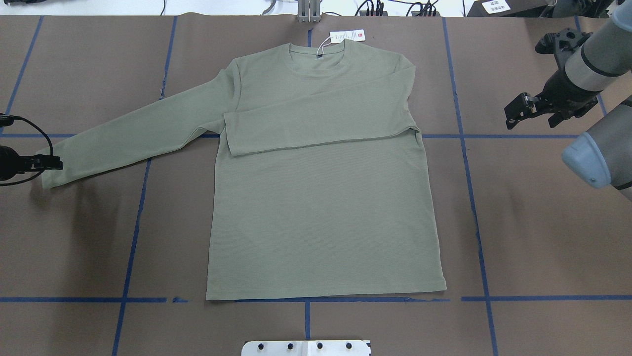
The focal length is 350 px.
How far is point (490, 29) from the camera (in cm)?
102.8
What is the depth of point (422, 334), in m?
0.74
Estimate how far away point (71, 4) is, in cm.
119.3
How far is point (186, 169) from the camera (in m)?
0.86
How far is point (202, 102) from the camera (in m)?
0.93
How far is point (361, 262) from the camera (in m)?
0.79
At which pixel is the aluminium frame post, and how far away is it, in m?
(307, 11), 0.989 m
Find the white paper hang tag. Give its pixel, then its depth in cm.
(356, 34), 101.8 cm
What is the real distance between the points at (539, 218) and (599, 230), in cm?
14.1
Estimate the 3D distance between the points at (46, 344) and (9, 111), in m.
0.61
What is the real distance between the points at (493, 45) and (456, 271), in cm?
67.3
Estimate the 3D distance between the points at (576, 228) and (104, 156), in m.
1.17
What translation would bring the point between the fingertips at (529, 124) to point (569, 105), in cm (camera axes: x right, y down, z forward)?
-1.3, -1.3, -13.3
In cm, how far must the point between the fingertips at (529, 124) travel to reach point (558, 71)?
15.9
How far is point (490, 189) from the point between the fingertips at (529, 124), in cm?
18.8
